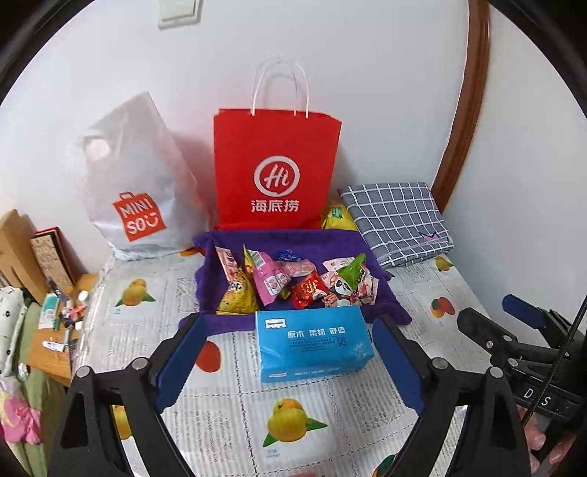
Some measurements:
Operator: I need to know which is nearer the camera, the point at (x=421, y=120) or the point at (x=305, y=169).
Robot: The point at (x=305, y=169).
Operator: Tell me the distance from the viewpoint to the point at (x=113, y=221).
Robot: 33.4 cm.
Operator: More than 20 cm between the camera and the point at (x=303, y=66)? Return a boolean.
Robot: True
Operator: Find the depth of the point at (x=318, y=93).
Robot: 39.7 cm.
